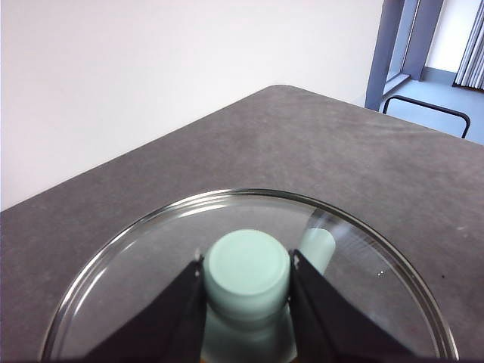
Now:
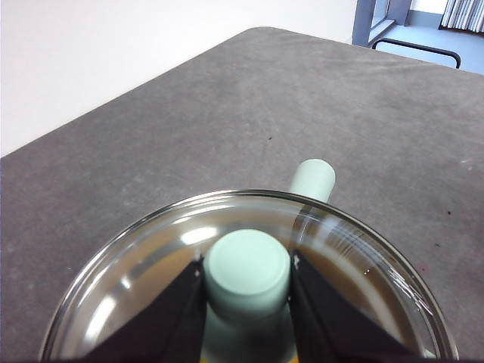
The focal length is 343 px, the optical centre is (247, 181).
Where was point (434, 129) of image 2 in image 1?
[434, 195]
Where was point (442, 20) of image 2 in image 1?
[455, 78]
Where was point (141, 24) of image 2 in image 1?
[176, 81]
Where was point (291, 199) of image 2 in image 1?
moved
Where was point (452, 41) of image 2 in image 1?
[464, 101]
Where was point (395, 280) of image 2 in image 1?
hidden
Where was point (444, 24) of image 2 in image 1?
[457, 82]
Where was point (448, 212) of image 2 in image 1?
[442, 276]
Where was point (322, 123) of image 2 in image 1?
[331, 181]
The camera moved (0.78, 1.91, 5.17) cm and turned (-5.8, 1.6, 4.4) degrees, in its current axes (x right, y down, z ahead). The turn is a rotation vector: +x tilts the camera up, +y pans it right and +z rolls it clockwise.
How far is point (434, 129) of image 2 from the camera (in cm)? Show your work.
Match in image 1: (434, 195)
Lens distortion: small
With the camera's turn undone = (434, 195) rotated by (5.8, -1.6, -4.4) degrees = (422, 146)
Disparity in y = 146 - 129 = 17 px
Pixels from centre = 146 - 181 = -35 px
Depth = (focal length * move down - pixels from centre * move ahead) / disparity = (343 * 1.91 - (-35) * 5.17) / 17 = (655.13 - (-180.95)) / 17 = 836.08 / 17 = 49.2 cm
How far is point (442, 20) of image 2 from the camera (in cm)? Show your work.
Match in image 1: (455, 78)
Lens distortion: small
With the camera's turn undone = (455, 78) rotated by (5.8, -1.6, -4.4) degrees = (440, 25)
Disparity in y = 25 - 20 = 5 px, too small to triangulate
Depth by eye: about 281.1 cm
